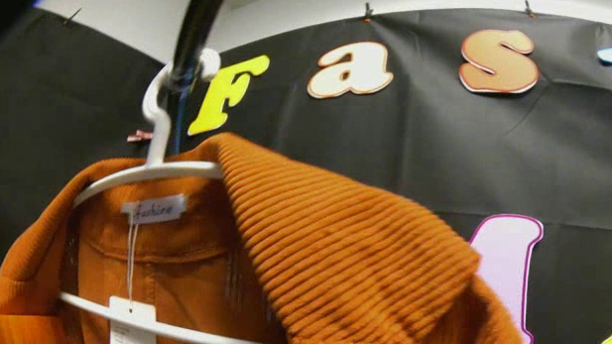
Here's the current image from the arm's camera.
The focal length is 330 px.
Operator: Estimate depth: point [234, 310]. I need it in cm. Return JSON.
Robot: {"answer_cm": 13.2}
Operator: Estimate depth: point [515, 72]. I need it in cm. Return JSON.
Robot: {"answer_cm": 61.3}
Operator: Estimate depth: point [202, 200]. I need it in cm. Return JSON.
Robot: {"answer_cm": 15.4}
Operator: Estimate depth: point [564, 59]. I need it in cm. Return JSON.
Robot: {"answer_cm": 56.6}
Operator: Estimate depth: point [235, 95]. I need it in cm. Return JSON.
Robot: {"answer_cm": 99.0}
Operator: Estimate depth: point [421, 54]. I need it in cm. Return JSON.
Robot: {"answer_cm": 75.4}
